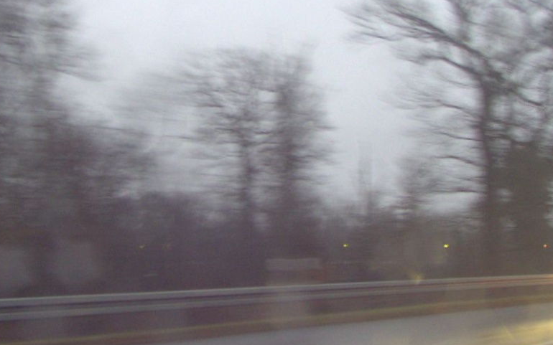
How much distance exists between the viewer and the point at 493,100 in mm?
47161

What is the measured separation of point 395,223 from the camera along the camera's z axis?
52.4 meters

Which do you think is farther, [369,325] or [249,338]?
[369,325]

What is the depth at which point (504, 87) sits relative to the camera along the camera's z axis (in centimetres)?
4422

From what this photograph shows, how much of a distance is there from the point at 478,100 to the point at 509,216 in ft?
25.1

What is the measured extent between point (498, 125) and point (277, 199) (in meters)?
17.5

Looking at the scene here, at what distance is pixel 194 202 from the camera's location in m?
40.8

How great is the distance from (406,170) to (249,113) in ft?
59.8

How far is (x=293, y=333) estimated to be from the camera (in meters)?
12.0

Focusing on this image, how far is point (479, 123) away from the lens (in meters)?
44.3

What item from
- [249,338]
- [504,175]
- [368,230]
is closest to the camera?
[249,338]

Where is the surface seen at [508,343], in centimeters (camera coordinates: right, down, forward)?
(359, 259, 1143)

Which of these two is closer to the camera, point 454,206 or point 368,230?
point 454,206

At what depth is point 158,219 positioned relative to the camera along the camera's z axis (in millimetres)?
36579

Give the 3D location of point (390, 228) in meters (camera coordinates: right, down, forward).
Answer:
(8.12, 3.99, 52.60)

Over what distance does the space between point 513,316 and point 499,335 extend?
376 cm

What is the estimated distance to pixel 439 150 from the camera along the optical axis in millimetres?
46180

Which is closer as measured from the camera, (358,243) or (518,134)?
(518,134)

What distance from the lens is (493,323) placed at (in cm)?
1453

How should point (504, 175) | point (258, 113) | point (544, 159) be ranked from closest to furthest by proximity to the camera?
point (504, 175), point (544, 159), point (258, 113)

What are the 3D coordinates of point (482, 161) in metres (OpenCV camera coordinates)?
(12.71, -0.53, 46.37)

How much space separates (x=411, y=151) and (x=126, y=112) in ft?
63.5

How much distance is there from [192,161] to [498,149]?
62.2 ft
